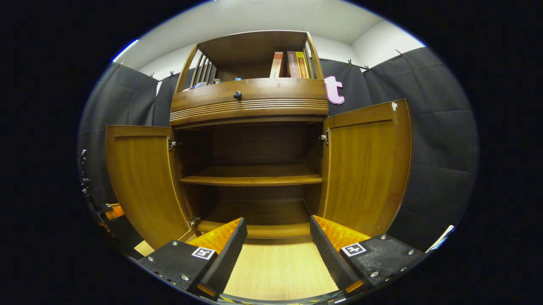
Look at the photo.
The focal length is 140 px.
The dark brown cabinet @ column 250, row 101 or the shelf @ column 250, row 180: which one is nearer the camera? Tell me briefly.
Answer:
Going with the dark brown cabinet.
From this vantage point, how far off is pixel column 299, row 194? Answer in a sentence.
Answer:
I'd estimate 0.908 meters.
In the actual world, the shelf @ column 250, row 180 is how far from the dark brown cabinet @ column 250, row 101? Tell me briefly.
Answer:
Just about 0.316 meters.
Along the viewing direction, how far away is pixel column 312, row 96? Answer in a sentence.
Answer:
It's about 0.389 meters away.
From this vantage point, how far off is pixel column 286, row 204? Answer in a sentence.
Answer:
It's about 0.880 meters away.
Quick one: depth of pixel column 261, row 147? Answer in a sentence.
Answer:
It's 0.843 meters away.
